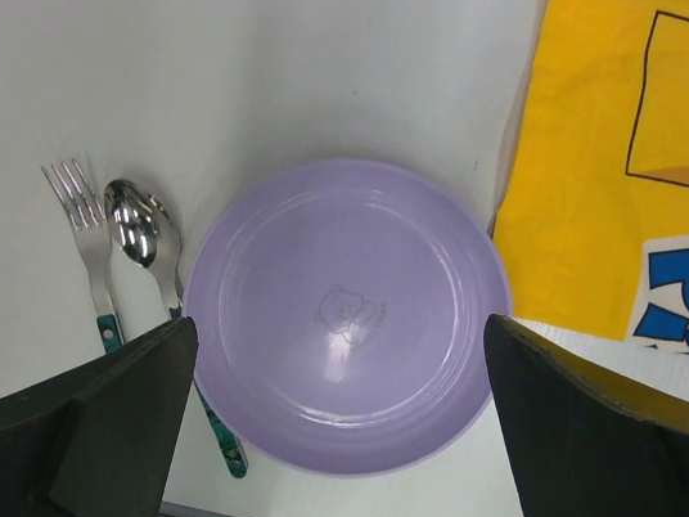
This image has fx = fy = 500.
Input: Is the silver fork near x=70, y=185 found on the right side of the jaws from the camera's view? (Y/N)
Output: N.
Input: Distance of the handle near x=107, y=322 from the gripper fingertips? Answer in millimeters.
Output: Approximately 235 millimeters.
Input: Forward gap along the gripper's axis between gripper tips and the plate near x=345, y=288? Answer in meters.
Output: The plate near x=345, y=288 is 0.116 meters ahead.
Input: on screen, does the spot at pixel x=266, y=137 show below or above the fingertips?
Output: The spot at pixel x=266, y=137 appears above the fingertips in the frame.
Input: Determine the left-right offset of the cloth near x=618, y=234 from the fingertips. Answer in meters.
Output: Looks like 0.173 meters right.
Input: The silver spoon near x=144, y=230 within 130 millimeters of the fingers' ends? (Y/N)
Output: N.
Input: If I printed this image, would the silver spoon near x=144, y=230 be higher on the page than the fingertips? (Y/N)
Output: Y.
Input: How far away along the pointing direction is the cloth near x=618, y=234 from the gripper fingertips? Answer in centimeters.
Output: 13.4 centimeters ahead.
